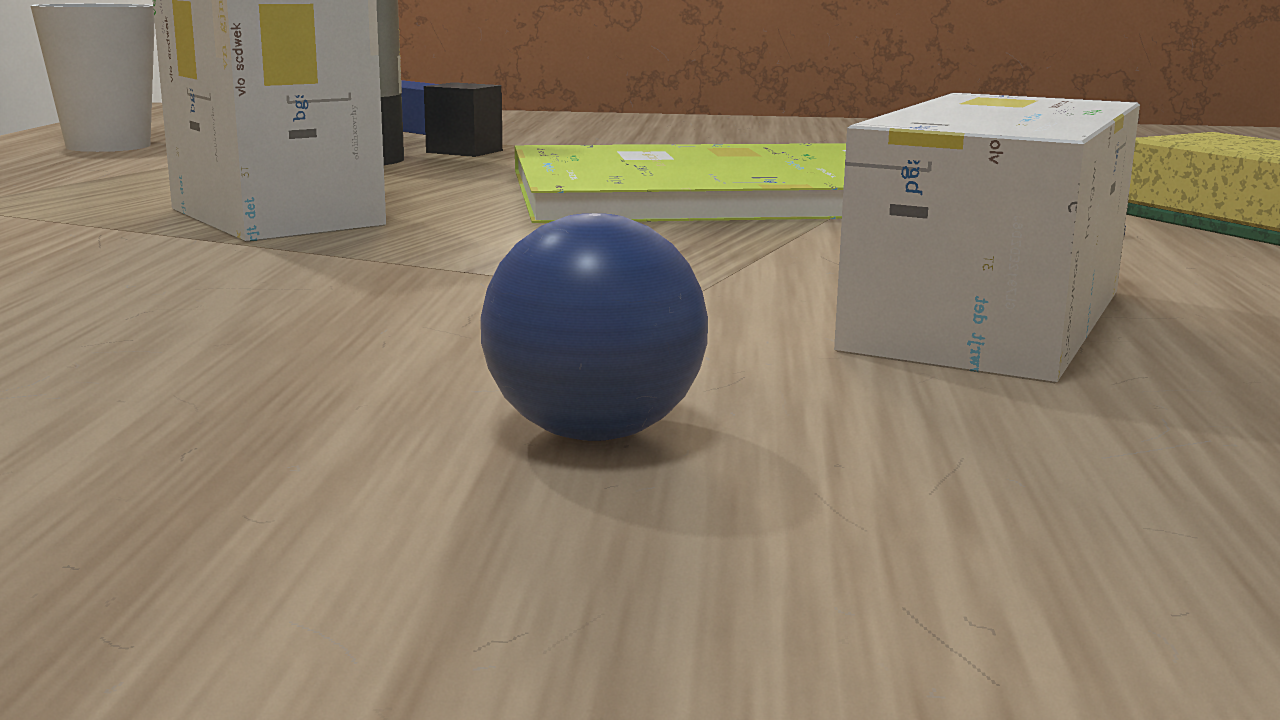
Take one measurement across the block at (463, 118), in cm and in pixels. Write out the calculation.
Real size ≈ 4.8 cm
Endpoints: (425, 120), (501, 118)
Apparent size = sqrt((501 - 425)^2 + (120 - 118)^2) = 76 px
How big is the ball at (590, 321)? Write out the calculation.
Real size ≈ 5.5 cm
Endpoints: (543, 225), (644, 428)
Apparent size = sqrt((644 - 543)^2 + (428 - 225)^2) = 227 px
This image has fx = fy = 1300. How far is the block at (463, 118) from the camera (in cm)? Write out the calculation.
Depth = focal length * real size / apparent size = 1300 * 4.8 / 76 = 82.1 cm
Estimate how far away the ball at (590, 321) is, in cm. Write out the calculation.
Depth = focal length * real size / apparent size = 1300 * 5.5 / 227 = 31.5 cm
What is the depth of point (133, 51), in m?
0.802
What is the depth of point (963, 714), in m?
0.210
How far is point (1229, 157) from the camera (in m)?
0.591
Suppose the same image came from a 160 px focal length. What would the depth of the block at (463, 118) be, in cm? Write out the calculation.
Depth = focal length * real size / apparent size = 160 * 4.8 / 76 = 10.1 cm
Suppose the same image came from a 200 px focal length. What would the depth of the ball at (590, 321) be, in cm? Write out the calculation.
Depth = focal length * real size / apparent size = 200 * 5.5 / 227 = 4.8 cm
